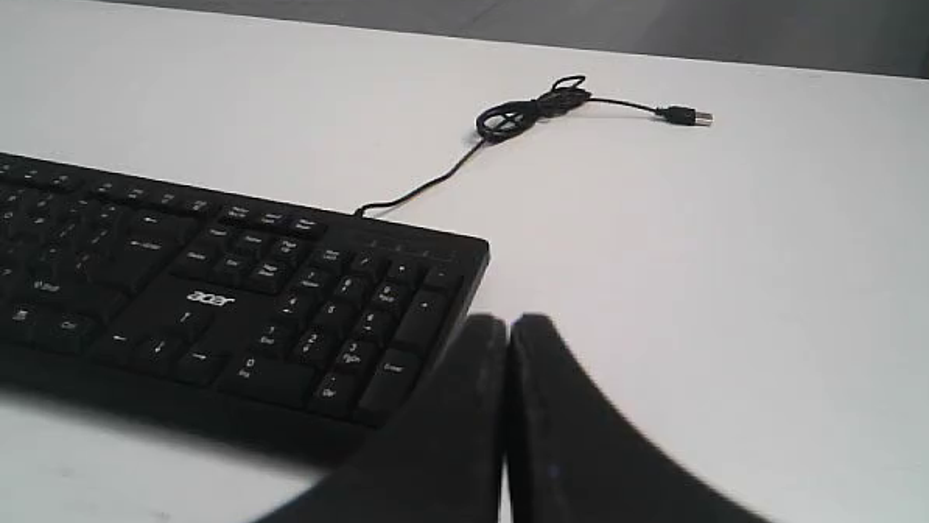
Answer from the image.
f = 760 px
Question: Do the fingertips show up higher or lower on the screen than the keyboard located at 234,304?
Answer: lower

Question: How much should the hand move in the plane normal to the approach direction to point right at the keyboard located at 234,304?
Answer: left: 12.0 centimetres, then down: 9.7 centimetres

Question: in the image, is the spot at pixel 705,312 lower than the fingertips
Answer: no

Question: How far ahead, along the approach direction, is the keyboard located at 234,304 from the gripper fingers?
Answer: 21.5 centimetres

